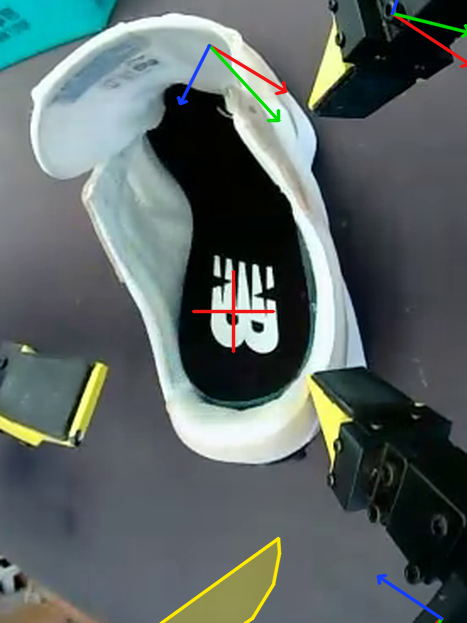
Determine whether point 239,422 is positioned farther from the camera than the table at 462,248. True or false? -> False
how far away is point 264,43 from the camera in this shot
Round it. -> Roughly 0.22 m from the viewpoint.
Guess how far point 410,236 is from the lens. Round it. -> About 0.19 m.
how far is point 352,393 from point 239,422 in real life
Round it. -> Close to 0.04 m.
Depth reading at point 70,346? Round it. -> 0.27 m.
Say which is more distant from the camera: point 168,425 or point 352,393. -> Point 168,425 is the farther one.
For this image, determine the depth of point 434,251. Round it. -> 0.19 m or so.
